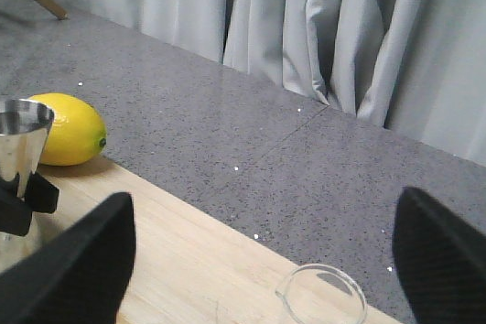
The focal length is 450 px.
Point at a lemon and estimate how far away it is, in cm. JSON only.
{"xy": [78, 132], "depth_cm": 38.8}
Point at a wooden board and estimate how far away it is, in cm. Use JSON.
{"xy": [201, 274], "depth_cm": 33.4}
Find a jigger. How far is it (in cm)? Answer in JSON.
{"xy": [13, 127], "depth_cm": 28.5}
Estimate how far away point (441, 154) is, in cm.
59.1
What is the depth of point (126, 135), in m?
0.517
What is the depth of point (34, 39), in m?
0.725
